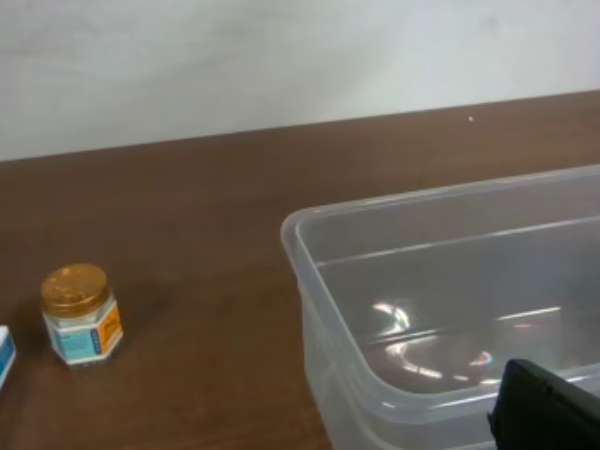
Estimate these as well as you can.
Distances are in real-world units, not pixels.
How long would a straight line from the spot at pixel [241, 274] to the spot at pixel [315, 202] be? Use a full sentence. -> As the crow flies, the spot at pixel [241, 274] to the spot at pixel [315, 202] is 4.7 in.
please estimate depth for the spot at pixel [399, 276]
Use a full sentence. -> The camera is separated from the spot at pixel [399, 276] by 12.8 in.
What is the distance between the spot at pixel [88, 382] and the spot at pixel [79, 356], measured point to point? Use a full sentence. -> The vector from the spot at pixel [88, 382] to the spot at pixel [79, 356] has a length of 0.6 in.
Straight-line distance, the spot at pixel [399, 276] to the spot at pixel [435, 355]? Use a full sentence. -> The straight-line distance between the spot at pixel [399, 276] and the spot at pixel [435, 355] is 2.1 in.
Depth of the spot at pixel [241, 274] minus depth of the spot at pixel [435, 355]? Use a full sentence. -> Relative to the camera, the spot at pixel [241, 274] is deeper than the spot at pixel [435, 355] by 2.6 in.
